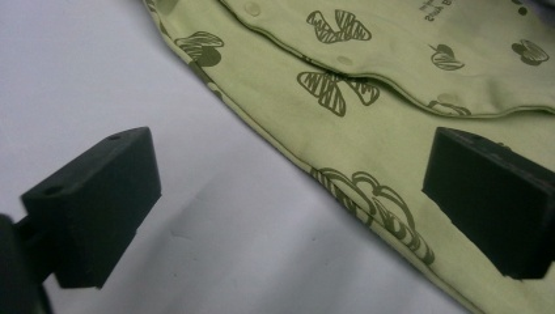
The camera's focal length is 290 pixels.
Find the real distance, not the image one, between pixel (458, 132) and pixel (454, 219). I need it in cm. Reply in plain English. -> Just about 2.6 cm.
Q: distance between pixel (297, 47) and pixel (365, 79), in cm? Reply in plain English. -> About 4.1 cm.
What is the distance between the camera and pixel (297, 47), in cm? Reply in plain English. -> That's 15.5 cm.
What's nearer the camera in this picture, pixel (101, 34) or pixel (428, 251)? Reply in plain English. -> That's pixel (428, 251).
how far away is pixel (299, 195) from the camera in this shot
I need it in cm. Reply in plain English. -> Roughly 12.2 cm from the viewpoint.
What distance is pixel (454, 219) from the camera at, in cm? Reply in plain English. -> Roughly 7.9 cm from the viewpoint.
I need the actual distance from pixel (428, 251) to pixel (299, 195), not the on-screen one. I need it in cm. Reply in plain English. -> roughly 5.6 cm
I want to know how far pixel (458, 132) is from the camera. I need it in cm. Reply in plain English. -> Around 8.5 cm.
